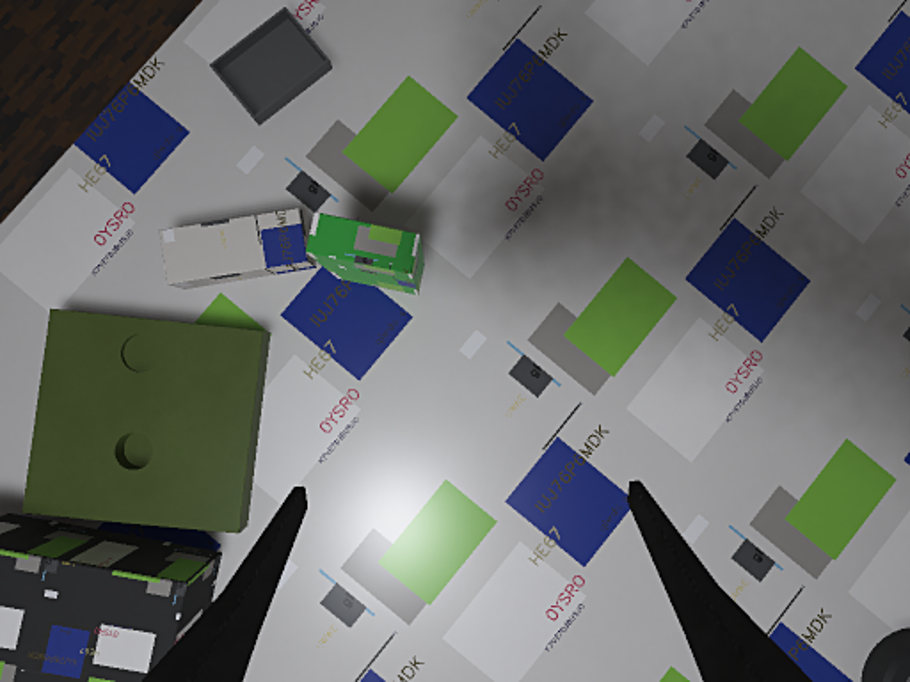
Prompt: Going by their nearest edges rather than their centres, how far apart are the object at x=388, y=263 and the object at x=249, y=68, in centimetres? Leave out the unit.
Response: 12

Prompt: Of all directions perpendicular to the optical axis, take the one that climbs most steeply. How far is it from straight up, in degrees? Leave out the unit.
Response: 87

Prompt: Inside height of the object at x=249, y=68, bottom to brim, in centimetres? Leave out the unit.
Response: 1

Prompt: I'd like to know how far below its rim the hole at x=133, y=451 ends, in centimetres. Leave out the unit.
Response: 1

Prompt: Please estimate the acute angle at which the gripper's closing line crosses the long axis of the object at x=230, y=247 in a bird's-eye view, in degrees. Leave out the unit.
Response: 9

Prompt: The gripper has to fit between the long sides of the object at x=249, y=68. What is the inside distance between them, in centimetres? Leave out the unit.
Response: 5

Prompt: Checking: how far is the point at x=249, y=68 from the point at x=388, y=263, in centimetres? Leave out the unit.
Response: 23

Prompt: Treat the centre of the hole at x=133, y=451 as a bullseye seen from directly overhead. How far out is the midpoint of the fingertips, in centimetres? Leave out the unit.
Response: 23

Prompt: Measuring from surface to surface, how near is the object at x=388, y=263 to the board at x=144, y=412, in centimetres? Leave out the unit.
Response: 7

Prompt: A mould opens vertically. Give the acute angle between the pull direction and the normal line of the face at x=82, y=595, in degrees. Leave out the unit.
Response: 0

